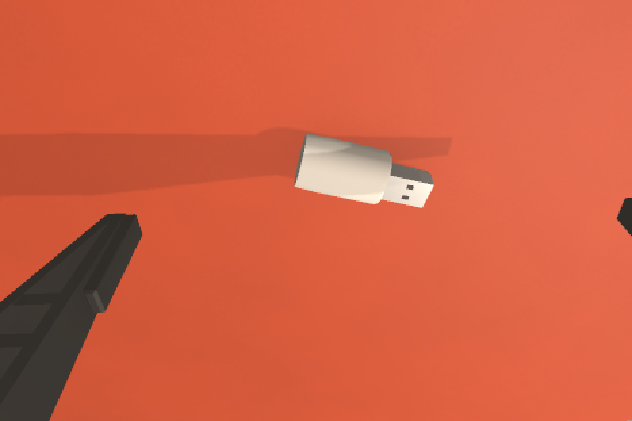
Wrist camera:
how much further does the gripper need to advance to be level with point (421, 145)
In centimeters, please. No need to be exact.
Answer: Roughly 3 cm ahead of the tips.
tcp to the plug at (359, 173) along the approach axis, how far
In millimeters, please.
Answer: 18 mm forward.
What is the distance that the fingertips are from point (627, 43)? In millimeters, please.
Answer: That's about 67 mm.
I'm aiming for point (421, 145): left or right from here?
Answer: I'd say right.
